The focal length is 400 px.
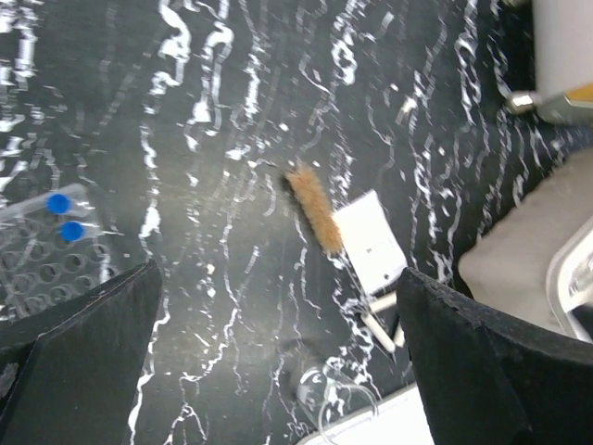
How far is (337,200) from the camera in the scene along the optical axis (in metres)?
0.415

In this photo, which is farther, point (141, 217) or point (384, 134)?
point (384, 134)

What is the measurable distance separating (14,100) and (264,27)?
228mm

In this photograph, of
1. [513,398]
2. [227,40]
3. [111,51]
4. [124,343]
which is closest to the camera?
[513,398]

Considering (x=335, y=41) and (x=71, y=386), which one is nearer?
(x=71, y=386)

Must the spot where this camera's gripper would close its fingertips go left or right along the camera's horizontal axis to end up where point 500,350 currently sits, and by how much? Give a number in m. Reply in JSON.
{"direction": "right", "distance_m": 0.049}

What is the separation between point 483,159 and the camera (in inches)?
18.92

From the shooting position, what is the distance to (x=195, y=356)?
366mm

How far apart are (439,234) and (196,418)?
320 millimetres

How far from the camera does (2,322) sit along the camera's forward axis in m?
0.311

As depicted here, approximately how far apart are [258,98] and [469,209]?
274 mm

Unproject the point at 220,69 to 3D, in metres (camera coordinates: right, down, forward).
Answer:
(-0.070, -0.143, 0.371)

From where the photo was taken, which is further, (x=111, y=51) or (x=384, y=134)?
(x=384, y=134)

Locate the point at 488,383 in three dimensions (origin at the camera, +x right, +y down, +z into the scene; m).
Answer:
(0.041, 0.034, 0.086)

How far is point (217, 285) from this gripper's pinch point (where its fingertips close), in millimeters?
236

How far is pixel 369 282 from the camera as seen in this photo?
0.427 metres

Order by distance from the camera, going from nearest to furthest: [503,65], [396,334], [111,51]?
[111,51]
[396,334]
[503,65]

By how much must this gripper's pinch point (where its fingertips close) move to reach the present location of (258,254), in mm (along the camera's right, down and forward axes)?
(-29, 12, 237)

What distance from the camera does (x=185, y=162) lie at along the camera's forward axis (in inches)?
14.20

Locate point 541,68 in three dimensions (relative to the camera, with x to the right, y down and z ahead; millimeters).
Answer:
(261, -165, 434)

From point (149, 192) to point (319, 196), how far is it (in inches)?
6.11

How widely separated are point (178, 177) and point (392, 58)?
0.261m

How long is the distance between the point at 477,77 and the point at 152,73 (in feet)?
1.196

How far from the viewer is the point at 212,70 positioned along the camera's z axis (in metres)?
0.368

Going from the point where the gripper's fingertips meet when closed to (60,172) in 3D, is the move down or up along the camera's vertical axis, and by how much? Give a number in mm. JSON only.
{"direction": "up", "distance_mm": 60}

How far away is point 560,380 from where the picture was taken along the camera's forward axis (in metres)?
0.065

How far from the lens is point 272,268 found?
391mm
